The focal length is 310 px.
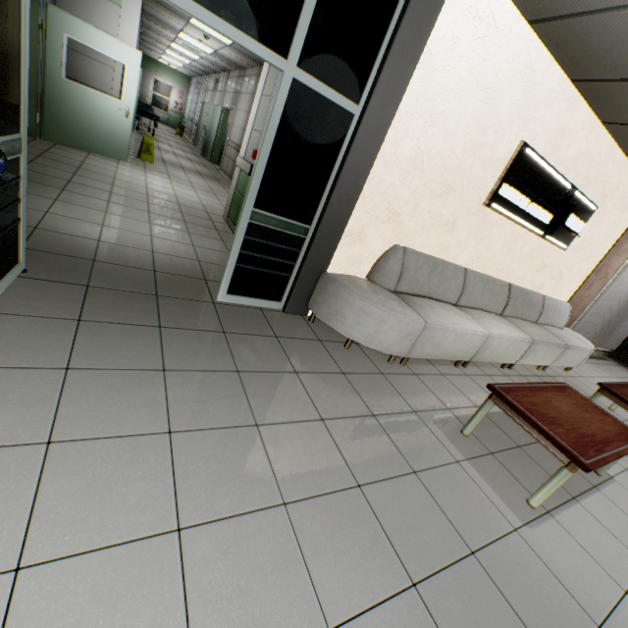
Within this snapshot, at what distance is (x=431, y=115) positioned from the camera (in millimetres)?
2955

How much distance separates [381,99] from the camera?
266 centimetres

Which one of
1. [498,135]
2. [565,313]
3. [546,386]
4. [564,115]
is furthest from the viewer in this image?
[565,313]

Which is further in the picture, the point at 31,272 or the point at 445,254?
the point at 445,254

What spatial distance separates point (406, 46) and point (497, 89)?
123cm

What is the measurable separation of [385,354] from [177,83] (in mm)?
24838

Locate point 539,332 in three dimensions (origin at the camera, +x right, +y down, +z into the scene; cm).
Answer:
(352, 28, 490)

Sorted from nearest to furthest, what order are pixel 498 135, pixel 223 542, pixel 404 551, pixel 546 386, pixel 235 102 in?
pixel 223 542 → pixel 404 551 → pixel 546 386 → pixel 498 135 → pixel 235 102

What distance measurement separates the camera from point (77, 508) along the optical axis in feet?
4.06

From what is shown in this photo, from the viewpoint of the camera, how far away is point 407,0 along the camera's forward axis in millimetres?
2383

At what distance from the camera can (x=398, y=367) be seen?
340 cm

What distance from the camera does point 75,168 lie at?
5.08m

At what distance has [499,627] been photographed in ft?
4.82

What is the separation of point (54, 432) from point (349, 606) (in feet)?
4.97

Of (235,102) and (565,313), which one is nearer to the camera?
(565,313)

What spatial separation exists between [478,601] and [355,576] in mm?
666

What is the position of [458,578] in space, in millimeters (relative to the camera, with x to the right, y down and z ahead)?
(737, 1347, 1600)

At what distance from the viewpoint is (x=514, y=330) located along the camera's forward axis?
4.37m

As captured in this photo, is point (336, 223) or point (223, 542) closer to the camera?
point (223, 542)

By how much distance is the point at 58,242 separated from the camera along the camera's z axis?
290 centimetres

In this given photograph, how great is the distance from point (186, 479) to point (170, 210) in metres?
4.70

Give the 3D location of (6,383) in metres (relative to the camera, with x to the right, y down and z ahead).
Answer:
(-1.53, 0.34, 1.56)

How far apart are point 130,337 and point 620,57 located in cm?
467
